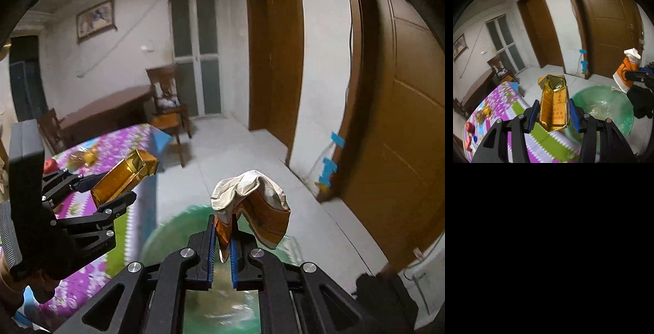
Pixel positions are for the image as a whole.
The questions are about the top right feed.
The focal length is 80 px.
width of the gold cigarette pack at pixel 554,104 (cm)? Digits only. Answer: 4.1
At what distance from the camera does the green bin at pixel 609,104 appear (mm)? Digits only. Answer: 269
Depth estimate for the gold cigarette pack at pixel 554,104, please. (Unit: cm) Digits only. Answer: 11.5
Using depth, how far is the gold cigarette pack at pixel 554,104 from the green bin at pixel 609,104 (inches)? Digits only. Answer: 11.7
